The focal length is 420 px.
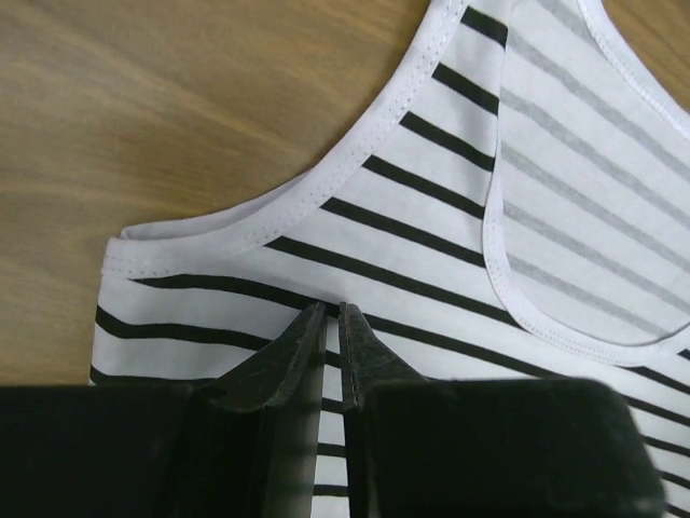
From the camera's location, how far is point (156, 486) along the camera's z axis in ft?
0.116

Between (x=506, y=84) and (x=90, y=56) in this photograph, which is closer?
(x=90, y=56)

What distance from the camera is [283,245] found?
5.57 inches

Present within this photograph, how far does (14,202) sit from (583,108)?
0.664ft

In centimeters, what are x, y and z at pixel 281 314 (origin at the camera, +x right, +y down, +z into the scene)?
(-2.3, 1.7, 14.8)

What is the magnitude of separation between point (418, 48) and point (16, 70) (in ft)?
0.382

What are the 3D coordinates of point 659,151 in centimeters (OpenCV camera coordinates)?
(14.4, -5.3, 19.3)

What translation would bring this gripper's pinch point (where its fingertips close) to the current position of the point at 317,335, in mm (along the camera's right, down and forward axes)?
(-3, 5, -23)

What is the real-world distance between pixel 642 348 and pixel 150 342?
0.236 metres

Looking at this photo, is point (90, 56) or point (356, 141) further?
point (356, 141)

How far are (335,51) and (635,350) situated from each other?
0.688 feet

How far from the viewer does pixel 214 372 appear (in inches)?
5.68

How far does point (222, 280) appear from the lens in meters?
0.138

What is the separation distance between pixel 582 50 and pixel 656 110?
0.052 metres

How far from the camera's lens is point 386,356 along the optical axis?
94mm

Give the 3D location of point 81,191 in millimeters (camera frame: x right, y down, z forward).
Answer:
(-77, -21, 121)

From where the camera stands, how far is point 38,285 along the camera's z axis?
12.2 centimetres

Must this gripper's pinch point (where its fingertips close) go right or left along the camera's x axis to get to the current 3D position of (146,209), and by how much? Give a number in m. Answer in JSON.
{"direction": "left", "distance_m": 0.056}

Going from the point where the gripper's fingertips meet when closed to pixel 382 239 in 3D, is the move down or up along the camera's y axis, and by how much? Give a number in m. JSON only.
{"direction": "up", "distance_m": 0.026}

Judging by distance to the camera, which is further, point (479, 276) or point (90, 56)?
point (479, 276)

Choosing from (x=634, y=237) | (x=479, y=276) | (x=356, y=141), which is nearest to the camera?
(x=356, y=141)

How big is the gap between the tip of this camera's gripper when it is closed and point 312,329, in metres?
0.030

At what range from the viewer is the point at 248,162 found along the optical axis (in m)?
0.134

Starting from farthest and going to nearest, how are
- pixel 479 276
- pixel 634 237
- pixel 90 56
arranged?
pixel 634 237 > pixel 479 276 > pixel 90 56

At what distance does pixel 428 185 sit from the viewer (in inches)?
6.23

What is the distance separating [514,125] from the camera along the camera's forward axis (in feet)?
0.539

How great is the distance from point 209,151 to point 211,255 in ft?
0.106
